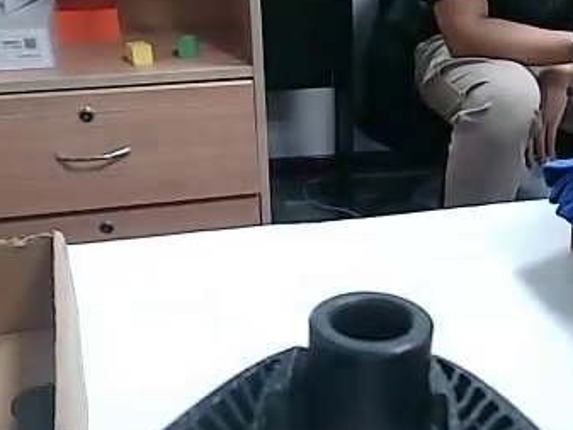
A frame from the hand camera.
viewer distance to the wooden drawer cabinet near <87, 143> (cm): 108.1
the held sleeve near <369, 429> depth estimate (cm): 11.9
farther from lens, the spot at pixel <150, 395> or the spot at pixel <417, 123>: spot at pixel <417, 123>
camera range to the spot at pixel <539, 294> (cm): 38.3
